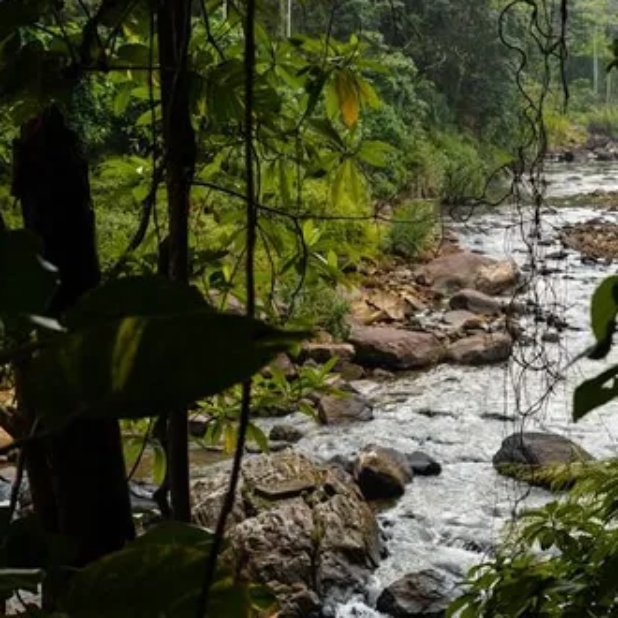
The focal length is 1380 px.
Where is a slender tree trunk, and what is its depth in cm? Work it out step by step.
Pixel: (79, 276)
Opposite edges: (49, 107), (98, 557)
Apparent size = sqrt((98 - 49)**2 + (557 - 107)**2) = 453 px
Real size ~ 143.2 cm
Depth = focal length * real size / apparent size = 1380 * 143.2 / 453 = 436.2 cm
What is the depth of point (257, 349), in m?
3.10
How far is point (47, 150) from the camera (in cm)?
442.4
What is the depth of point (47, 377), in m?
3.20
